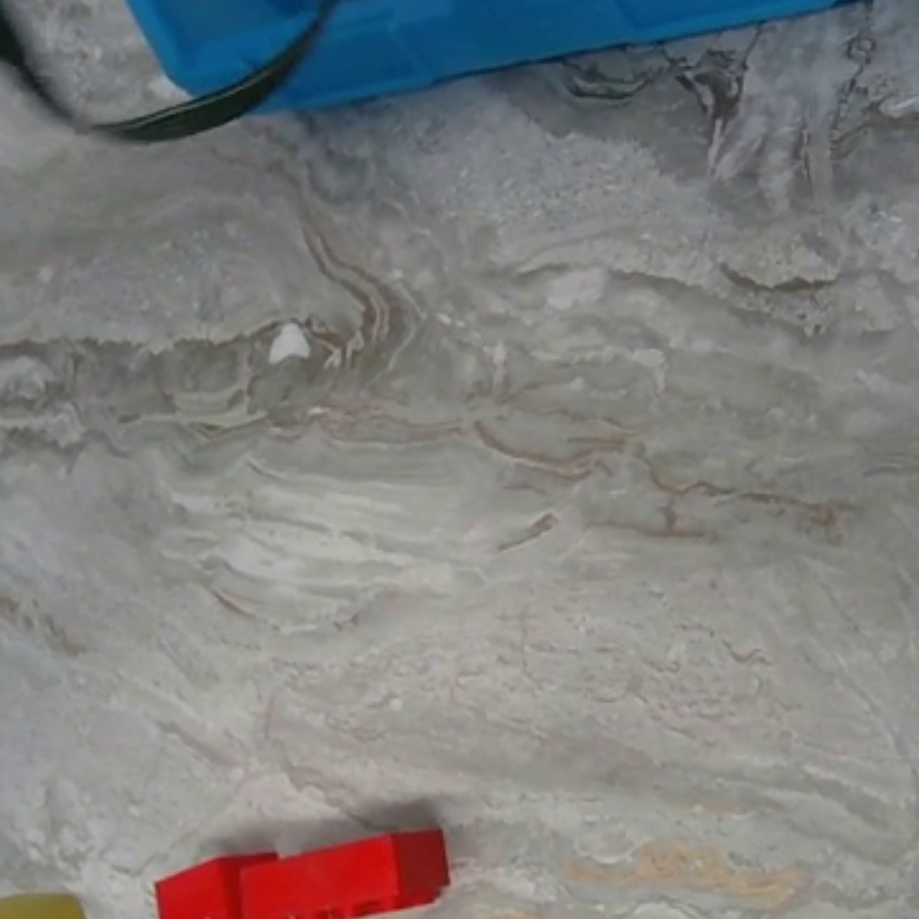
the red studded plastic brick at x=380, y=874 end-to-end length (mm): 72
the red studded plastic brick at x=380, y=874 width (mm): 24
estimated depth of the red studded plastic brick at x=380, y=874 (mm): 316
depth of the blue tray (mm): 412
